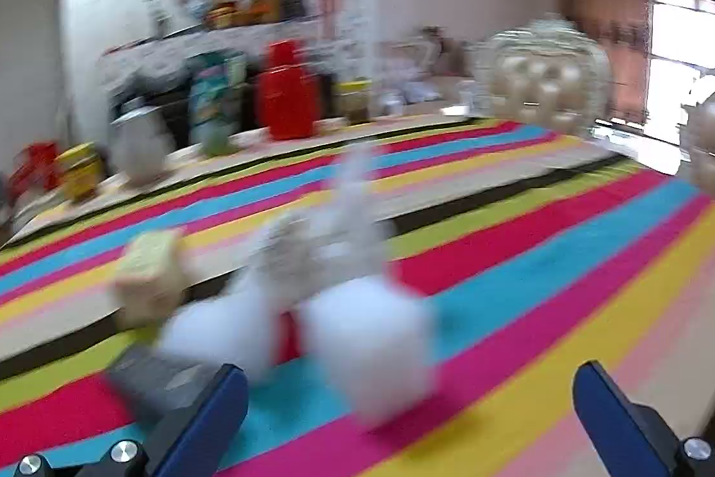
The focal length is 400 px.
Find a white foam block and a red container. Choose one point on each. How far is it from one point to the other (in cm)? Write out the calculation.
White foam block: pixel (368, 331), depth ≈ 19.6 cm
Red container: pixel (286, 91), depth ≈ 79.9 cm
Difference across the image ≈ 48.4 cm
Depth difference = 79.9 − 19.6 = 60.3 cm
Straight-line distance = √(difference across the image² + depth difference²) = √(48.4² + 60.3²) = 77.3 cm
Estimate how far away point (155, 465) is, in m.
0.061
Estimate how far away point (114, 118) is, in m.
1.728
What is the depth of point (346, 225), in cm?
28.3
